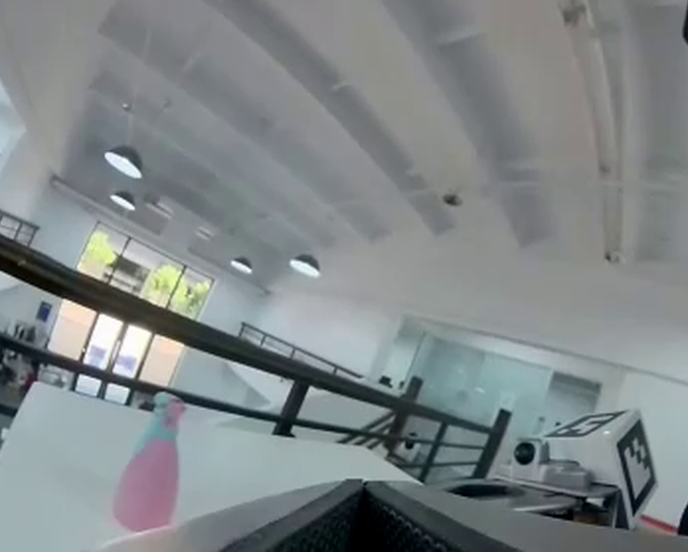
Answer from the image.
[request] Would you say the spray bottle at <147, 471> or point <477, 88> is farther from the camera? Tell me briefly.
[reply] Farther: point <477, 88>
[request] depth check: point <516, 529> beyond point <582, 258>? Write 1 for yes and 0 for no.
[reply] 0
[request] Between point <582, 258> and the spray bottle at <147, 471>, what's the distance? Tell me briefly.
[reply] Somewhere around 461 centimetres.
[request] Work out how far point <493, 159> is from the camera's viewpoint. Tell me briefly.
[reply] Around 316 centimetres.
[request] Relative to the camera, is point <155, 483> farther off than point <370, 238>? Write 1 for yes and 0 for no.
[reply] 0
[request] how far is point <477, 88> from point <493, 159> in real life
Tell me briefly.
[reply] Just about 87 centimetres.
[request] Quick one: depth of point <584, 359>? Tell me briefly.
[reply] Close to 281 centimetres.
